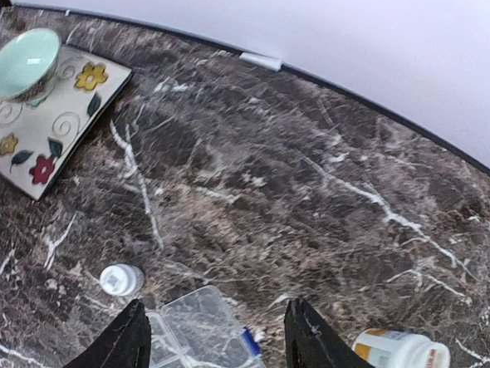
gripper tip distance to the floral coaster at x=26, y=139 (mm)	340
distance, fingertips to the white pill bottle at x=386, y=349 (mm)	208
the pale green bowl at x=21, y=72 offset left or right (mm)	271 to the left
